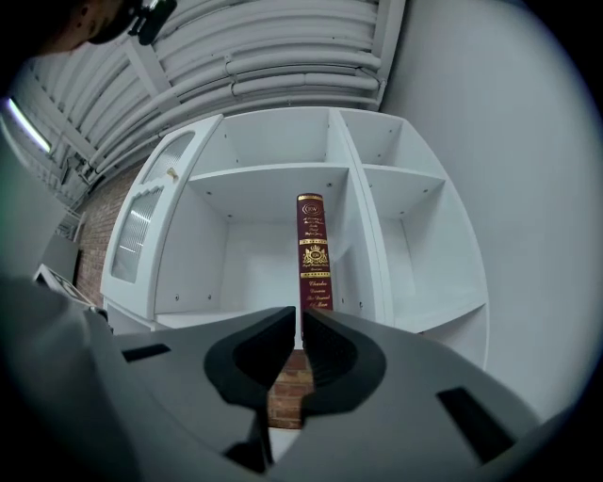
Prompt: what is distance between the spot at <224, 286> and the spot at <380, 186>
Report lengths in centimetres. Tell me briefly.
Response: Close to 55 cm.

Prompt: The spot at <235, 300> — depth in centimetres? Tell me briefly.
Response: I'd say 41 cm.

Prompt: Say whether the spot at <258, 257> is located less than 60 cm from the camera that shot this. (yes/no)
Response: Yes

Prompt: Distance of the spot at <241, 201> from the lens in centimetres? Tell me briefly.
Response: About 38 cm from the camera.

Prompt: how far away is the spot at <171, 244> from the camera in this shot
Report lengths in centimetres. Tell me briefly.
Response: About 24 cm from the camera.

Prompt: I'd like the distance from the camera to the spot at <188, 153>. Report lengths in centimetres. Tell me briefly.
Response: It's about 30 cm away.

